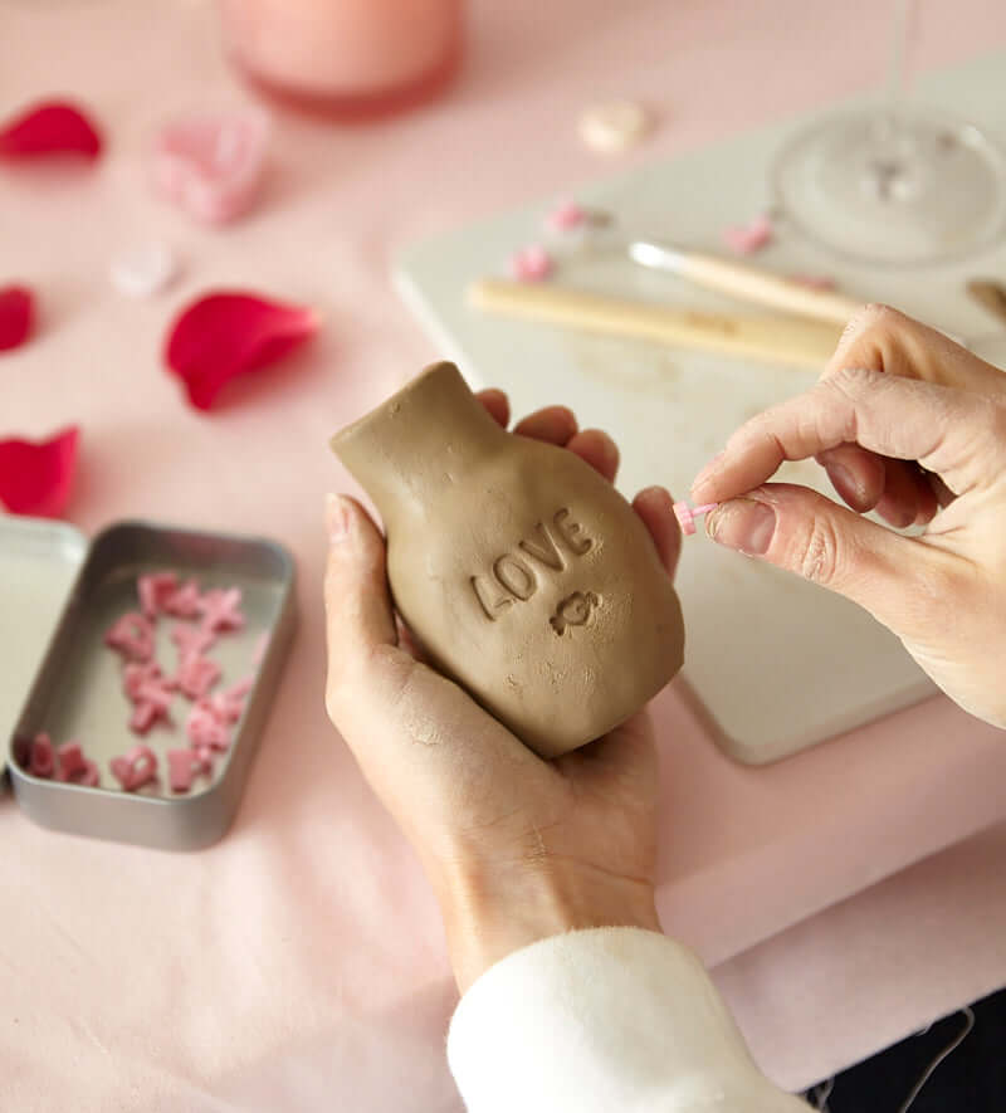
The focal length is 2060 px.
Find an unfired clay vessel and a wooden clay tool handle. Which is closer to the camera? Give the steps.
Unfired clay vessel: pixel (517, 564), depth ≈ 57.3 cm
Wooden clay tool handle: pixel (662, 323), depth ≈ 72.6 cm
Compare the depths: 57.3 < 72.6
Answer: unfired clay vessel
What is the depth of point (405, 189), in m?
0.818
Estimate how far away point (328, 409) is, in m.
0.728
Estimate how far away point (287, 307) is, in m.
0.755
